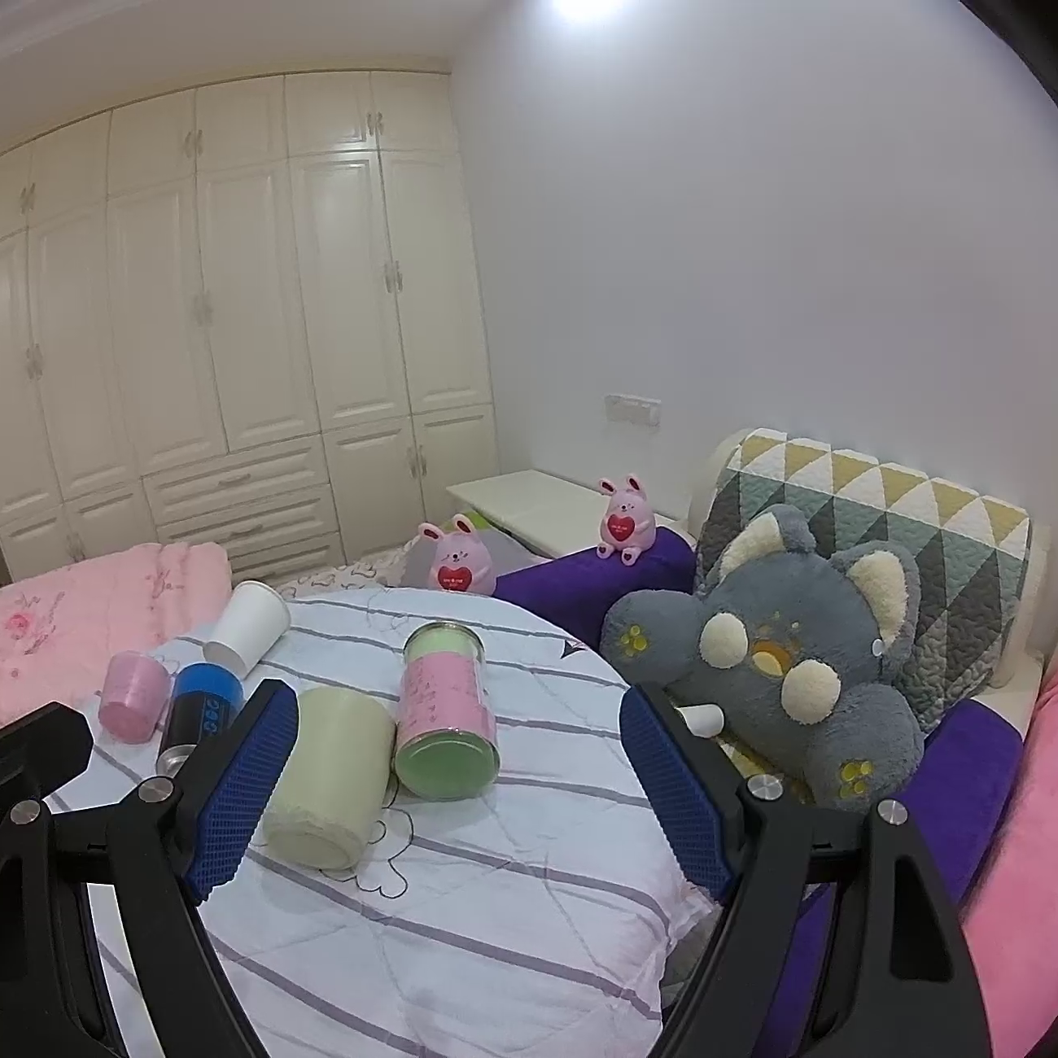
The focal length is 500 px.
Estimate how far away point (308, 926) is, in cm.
22.0
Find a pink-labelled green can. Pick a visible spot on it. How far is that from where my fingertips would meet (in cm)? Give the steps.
Where the fingertips would meet: at (461, 696), depth ≈ 12.9 cm
Pink-labelled green can: at (445, 751), depth ≈ 29.3 cm
Ahead = object depth − fingertip depth = 29.3 − 12.9 = 16.4 cm
Right of the fingertips ≈ -0.8 cm
Down from the fingertips ≈ 8.2 cm
Straight-line distance = √(ahead² + right² + down²) = √(16.4² + (-0.8)² + 8.2²) = 18.4 cm
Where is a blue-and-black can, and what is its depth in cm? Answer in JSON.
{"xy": [210, 692], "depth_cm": 35.5}
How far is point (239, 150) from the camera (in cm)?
141.6
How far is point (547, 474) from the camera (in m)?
1.958
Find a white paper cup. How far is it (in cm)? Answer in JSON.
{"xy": [255, 618], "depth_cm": 47.5}
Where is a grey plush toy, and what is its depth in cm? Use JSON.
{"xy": [797, 640], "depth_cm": 60.7}
